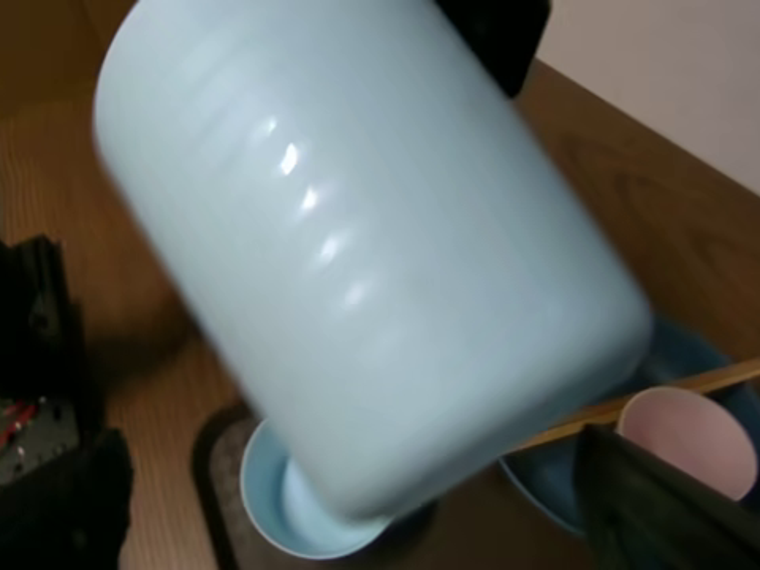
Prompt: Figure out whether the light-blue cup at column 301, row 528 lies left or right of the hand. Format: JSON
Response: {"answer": "left"}

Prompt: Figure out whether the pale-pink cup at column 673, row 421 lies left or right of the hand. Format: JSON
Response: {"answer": "right"}

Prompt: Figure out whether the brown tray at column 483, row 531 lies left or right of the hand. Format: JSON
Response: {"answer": "right"}

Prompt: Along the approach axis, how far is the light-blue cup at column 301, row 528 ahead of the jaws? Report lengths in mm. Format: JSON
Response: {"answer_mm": 202}

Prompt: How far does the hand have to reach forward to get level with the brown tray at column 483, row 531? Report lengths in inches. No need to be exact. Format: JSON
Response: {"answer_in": 8}

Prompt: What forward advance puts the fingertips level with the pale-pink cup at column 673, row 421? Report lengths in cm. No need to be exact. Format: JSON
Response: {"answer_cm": 20}

